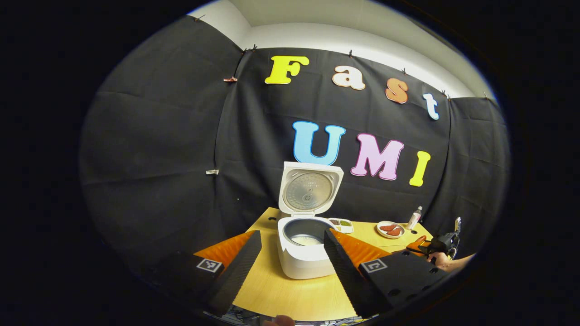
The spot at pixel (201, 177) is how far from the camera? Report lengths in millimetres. 778 millimeters
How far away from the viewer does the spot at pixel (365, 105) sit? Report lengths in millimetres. 785 millimeters
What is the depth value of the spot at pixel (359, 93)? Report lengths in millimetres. 771 millimeters
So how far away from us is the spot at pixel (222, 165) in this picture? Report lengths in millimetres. 909 millimeters
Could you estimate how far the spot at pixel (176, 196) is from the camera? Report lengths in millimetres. 590 millimeters
